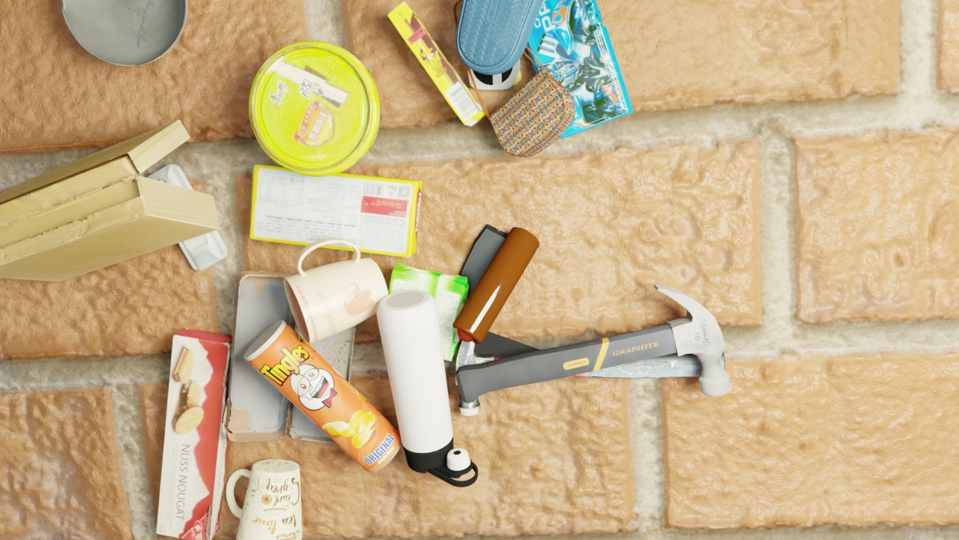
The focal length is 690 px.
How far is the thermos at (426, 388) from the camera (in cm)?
81.0
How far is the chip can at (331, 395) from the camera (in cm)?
83.3
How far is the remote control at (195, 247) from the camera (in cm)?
86.0
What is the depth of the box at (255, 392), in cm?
86.5
